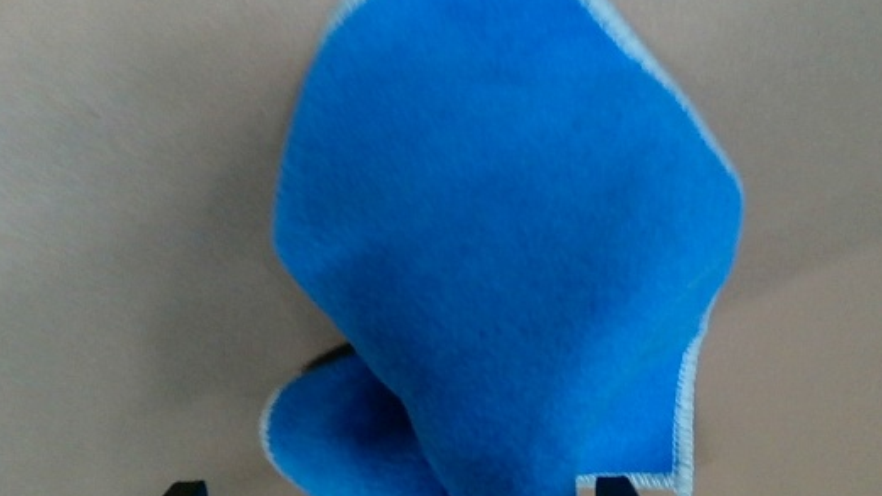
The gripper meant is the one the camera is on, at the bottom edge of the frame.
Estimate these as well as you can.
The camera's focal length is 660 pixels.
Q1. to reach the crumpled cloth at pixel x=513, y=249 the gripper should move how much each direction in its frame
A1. Relative to the gripper's fingertips, the crumpled cloth is positioned 0.026 meters to the right, 0.060 meters up and 0.000 meters forward.

